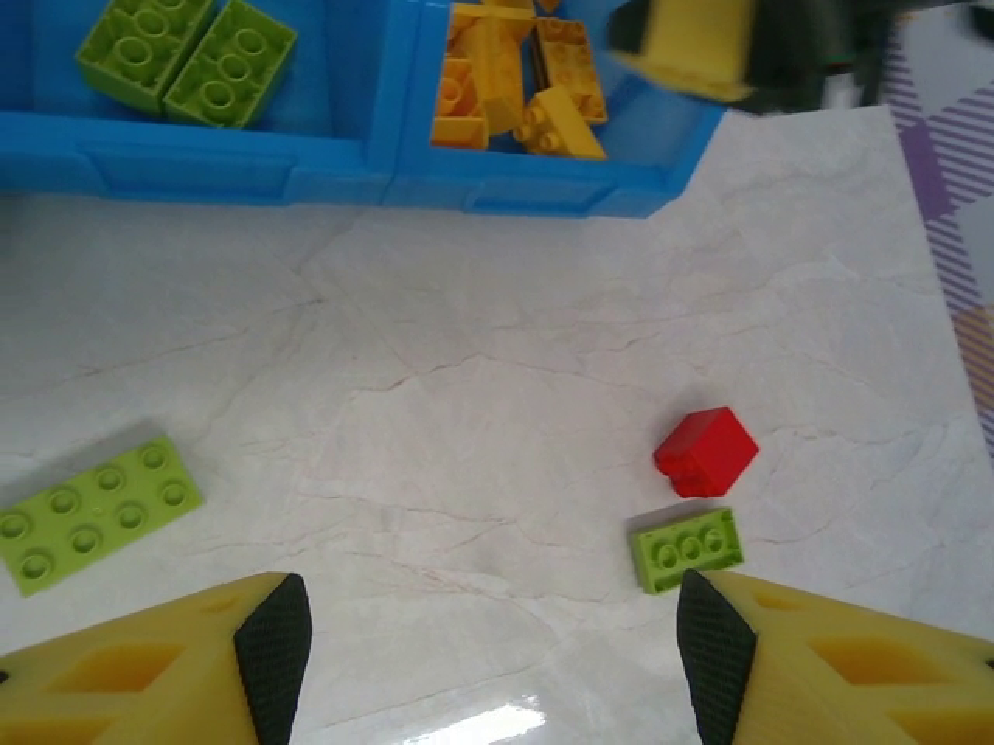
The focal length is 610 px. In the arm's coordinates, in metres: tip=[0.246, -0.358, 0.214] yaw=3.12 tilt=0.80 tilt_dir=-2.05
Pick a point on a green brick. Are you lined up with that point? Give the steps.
Green brick: pixel (64, 528)
Spot straight below the gripper: (307, 557)
Offset right in the image ≈ -0.088 m
Offset up in the image ≈ 0.012 m
Image right, in the arm's axes = (cos(yaw), sin(yaw)) = (cos(3.12), sin(3.12)) = (-1.000, 0.022)
Image up, in the arm's axes = (-sin(yaw), cos(yaw)) = (-0.022, -1.000)
Move = offset right × image right + offset up × image up = -0.088 × (-1.000, 0.022) + 0.012 × (-0.022, -1.000) = (0.088, -0.014) m
Target = tip + move = (0.246, -0.358) + (0.088, -0.014) = (0.334, -0.372) m
Distance to move = √(0.088² + (-0.014)²) = 0.089 m
Lined up (within 0.02 m)? 0.089 ≥ 0.02, so no
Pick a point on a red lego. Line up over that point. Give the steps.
Red lego: pixel (705, 453)
Spot straight below the gripper: (307, 557)
Offset right in the image ≈ 0.192 m
Offset up in the image ≈ 0.048 m
Image right, in the arm's axes = (cos(yaw), sin(yaw)) = (cos(3.12), sin(3.12)) = (-1.000, 0.022)
Image up, in the arm's axes = (-sin(yaw), cos(yaw)) = (-0.022, -1.000)
Move = offset right × image right + offset up × image up = 0.192 × (-1.000, 0.022) + 0.048 × (-0.022, -1.000) = (-0.193, -0.044) m
Target = tip + move = (0.246, -0.358) + (-0.193, -0.044) = (0.053, -0.402) m
Distance to move = √((-0.193)² + (-0.044)²) = 0.198 m
Lined up to begin with (within 0.02 m)? 0.198 ≥ 0.02, so no
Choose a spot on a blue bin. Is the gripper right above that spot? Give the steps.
Blue bin: pixel (375, 45)
Spot straight below the gripper: (307, 557)
Offset right in the image ≈ 0.000 m
Offset up in the image ≈ 0.187 m
Image right, in the arm's axes = (cos(yaw), sin(yaw)) = (cos(3.12), sin(3.12)) = (-1.000, 0.022)
Image up, in the arm's axes = (-sin(yaw), cos(yaw)) = (-0.022, -1.000)
Move = offset right × image right + offset up × image up = 0.000 × (-1.000, 0.022) + 0.187 × (-0.022, -1.000) = (-0.004, -0.187) m
Target = tip + move = (0.246, -0.358) + (-0.004, -0.187) = (0.242, -0.545) m
Distance to move = √((-0.004)² + (-0.187)²) = 0.187 m
Lined up (within 0.02 m)? 0.187 ≥ 0.02, so no
